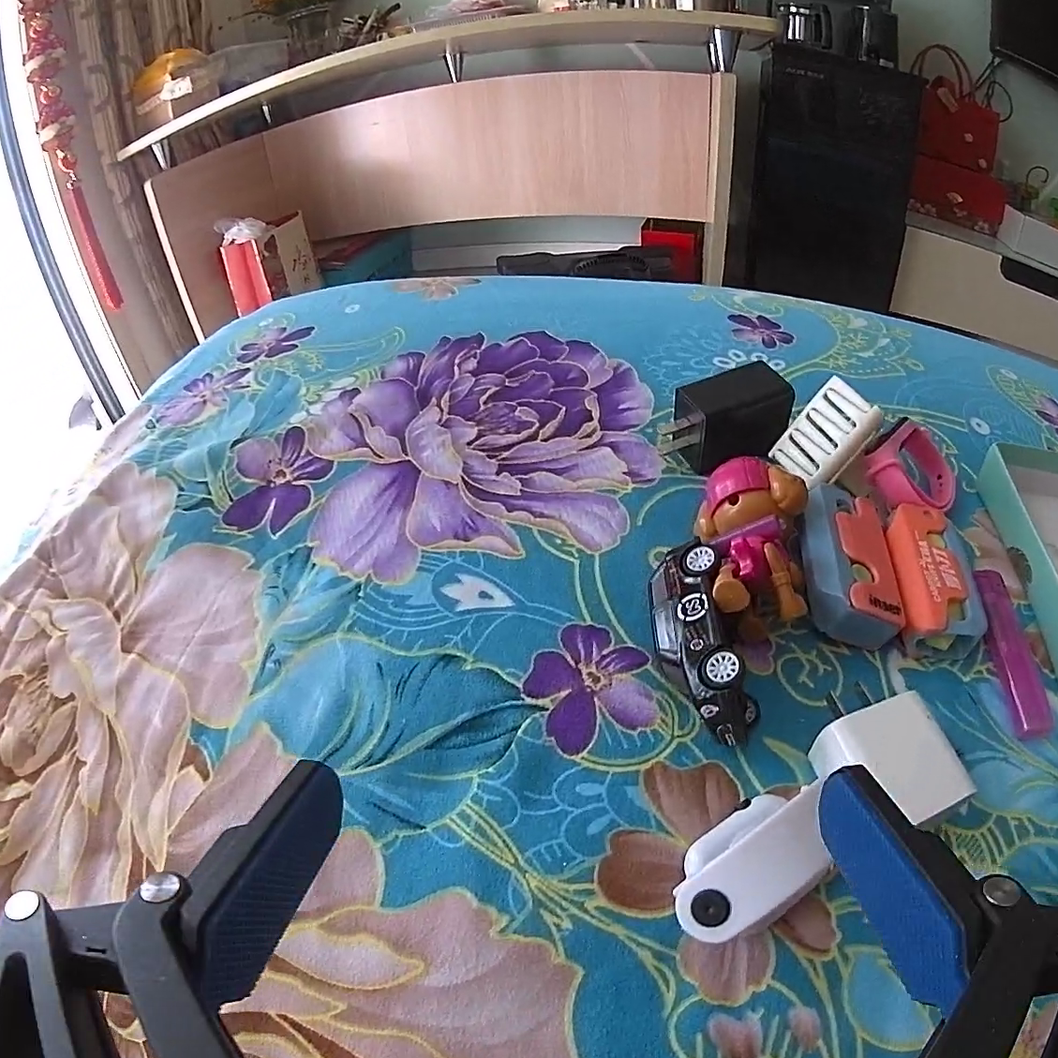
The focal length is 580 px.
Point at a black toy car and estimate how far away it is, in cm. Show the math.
Location: (698, 657)
Opposite edges: (656, 659), (733, 638)
Size in pixels = √((733 − 656)² + (659 − 638)²) = 80 px
Real size ≈ 2.5 cm
Distance from the camera = focal length × real size ÷ size in pixels = 580 × 2.5 ÷ 80 = 18.1 cm
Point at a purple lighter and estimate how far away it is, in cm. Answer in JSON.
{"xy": [1011, 653], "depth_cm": 18.5}
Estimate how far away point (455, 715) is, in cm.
18.9
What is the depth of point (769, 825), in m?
0.121
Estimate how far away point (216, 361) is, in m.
0.372
